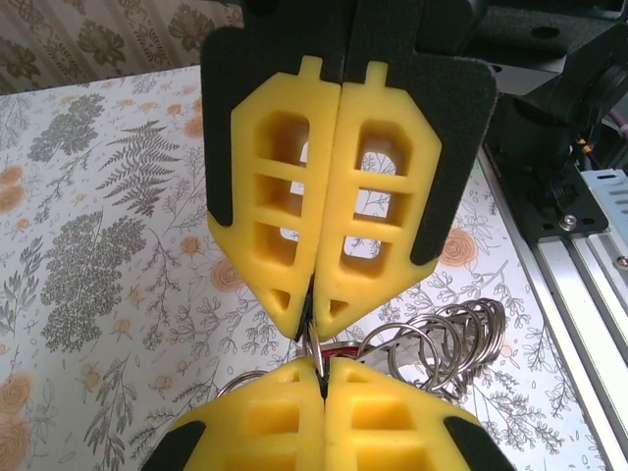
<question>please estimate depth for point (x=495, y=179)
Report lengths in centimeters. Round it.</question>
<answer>The camera is 38 cm from point (x=495, y=179).</answer>
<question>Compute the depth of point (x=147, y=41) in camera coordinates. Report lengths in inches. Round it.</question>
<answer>Depth: 22 in.</answer>
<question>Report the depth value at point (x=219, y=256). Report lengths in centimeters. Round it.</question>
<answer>About 36 cm.</answer>
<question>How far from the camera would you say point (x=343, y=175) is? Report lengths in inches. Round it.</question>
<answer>Somewhere near 3 in.</answer>
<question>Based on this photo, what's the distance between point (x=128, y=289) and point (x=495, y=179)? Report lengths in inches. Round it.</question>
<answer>Somewhere around 15 in.</answer>
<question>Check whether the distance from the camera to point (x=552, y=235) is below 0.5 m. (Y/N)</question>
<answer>Y</answer>
